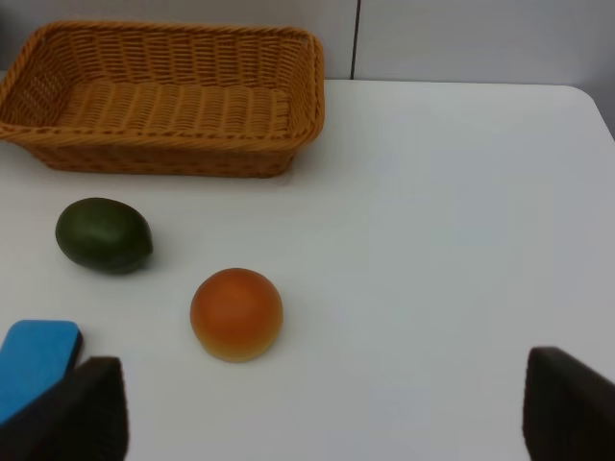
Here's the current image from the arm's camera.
Operator: 6 inches wide hole, the orange-red fruit pass or not
Yes or no?
Robot: yes
Operator: Compute the depth of the orange-red fruit in camera coordinates. I need it in inches. No need to be exact.
Robot: about 15 inches
